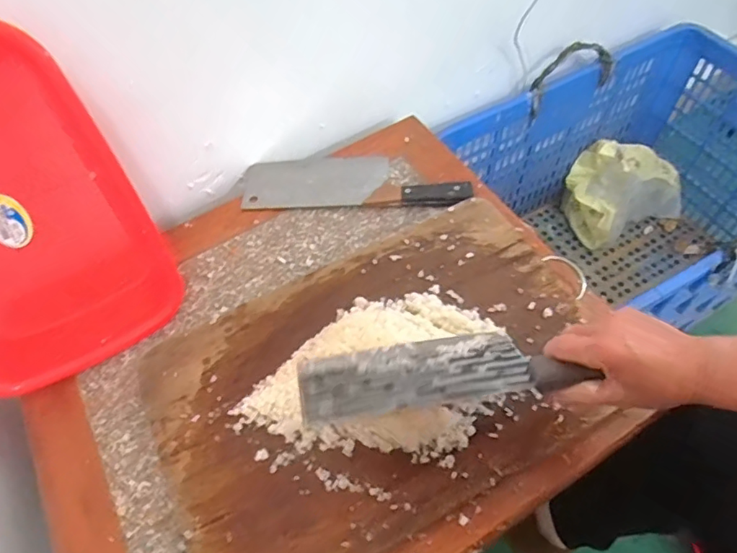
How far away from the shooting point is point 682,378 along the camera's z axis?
0.366m

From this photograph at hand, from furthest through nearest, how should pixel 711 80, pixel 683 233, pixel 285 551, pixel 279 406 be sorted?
pixel 683 233 > pixel 711 80 > pixel 279 406 > pixel 285 551

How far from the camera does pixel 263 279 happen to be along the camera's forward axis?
63.5cm

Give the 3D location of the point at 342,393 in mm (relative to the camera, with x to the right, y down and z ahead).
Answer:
(-21, 93, 419)

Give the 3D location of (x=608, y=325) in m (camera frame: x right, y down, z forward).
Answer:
(0.181, 0.037, 0.395)

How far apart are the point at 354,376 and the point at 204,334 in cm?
20.6

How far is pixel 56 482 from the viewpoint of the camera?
0.512 meters

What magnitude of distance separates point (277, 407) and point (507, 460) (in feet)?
0.707

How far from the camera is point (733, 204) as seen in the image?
1.094 m

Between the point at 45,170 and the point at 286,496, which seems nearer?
the point at 286,496

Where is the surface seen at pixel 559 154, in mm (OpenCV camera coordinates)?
(401, -257, 1106)

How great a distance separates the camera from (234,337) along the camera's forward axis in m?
0.560

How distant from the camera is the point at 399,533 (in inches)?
17.45

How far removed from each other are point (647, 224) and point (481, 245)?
0.771 meters

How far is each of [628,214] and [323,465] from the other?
0.982 meters

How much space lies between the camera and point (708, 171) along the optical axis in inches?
43.95

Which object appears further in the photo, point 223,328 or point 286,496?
point 223,328

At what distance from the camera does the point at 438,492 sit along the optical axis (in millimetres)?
458

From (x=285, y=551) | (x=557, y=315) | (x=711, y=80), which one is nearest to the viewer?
(x=285, y=551)

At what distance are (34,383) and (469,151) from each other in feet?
2.429

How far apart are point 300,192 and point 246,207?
0.074m

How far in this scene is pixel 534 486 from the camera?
48.6cm

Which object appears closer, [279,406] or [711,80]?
[279,406]
